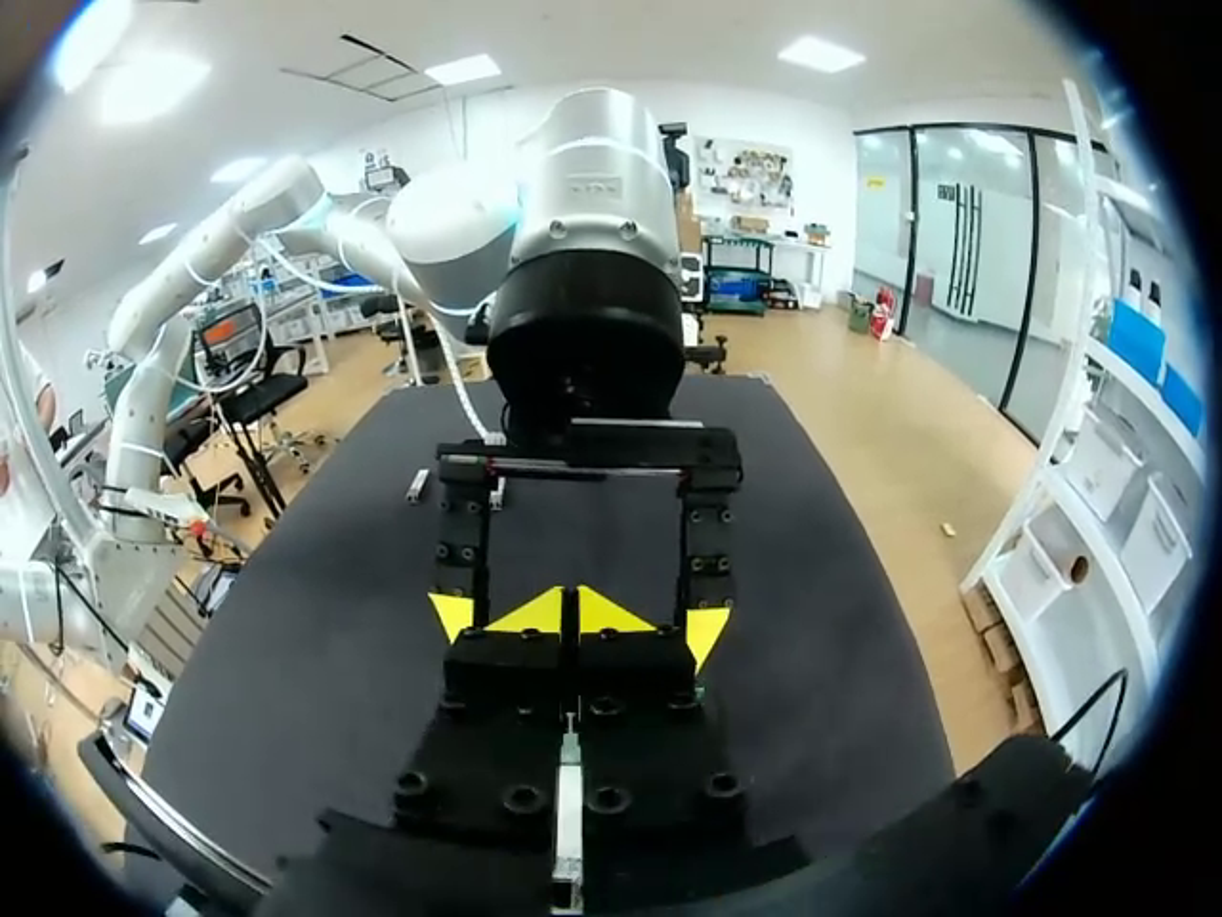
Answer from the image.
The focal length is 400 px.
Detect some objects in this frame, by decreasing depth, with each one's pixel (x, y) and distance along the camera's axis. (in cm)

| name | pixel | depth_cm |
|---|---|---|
| pegboard with tools | [734, 176] | 305.2 |
| black office chair | [392, 331] | 207.0 |

